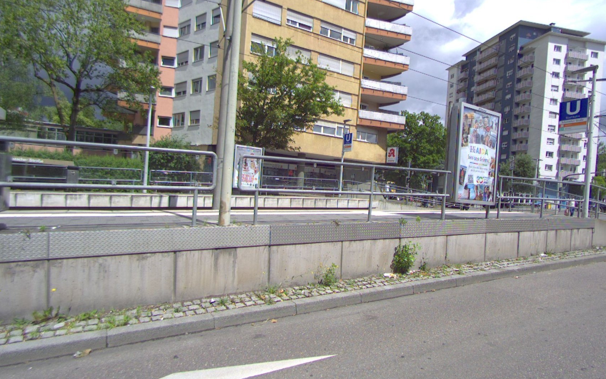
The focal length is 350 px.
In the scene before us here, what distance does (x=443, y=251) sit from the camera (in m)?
6.51

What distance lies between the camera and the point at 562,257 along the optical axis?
25.2 feet

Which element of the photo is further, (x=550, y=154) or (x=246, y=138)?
(x=550, y=154)

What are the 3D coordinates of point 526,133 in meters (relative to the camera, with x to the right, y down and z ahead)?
(50.34, -12.13, 78.38)

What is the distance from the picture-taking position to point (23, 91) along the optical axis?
28.4 meters

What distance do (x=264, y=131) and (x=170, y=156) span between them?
21.1 ft

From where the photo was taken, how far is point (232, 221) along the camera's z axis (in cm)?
476

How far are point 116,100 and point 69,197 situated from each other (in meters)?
24.9

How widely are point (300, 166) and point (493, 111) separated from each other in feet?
80.2

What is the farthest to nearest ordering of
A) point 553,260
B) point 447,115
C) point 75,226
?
1. point 553,260
2. point 447,115
3. point 75,226

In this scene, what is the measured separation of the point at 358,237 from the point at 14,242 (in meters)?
4.19

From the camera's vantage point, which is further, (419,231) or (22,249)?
(419,231)

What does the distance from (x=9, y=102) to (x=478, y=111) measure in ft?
107

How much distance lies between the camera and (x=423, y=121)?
4176cm

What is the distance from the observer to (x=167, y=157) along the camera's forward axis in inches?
922

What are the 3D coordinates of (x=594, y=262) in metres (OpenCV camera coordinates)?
(6.62, 1.59, 7.86)

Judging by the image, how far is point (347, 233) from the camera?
5387mm

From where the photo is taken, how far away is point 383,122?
33307 millimetres

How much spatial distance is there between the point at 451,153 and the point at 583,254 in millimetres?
4551

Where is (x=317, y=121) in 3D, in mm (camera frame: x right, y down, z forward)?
(1319, -5780, 31102)

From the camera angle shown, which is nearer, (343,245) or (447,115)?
(343,245)

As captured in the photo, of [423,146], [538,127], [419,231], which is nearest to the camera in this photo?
[419,231]

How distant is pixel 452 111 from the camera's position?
22.0ft
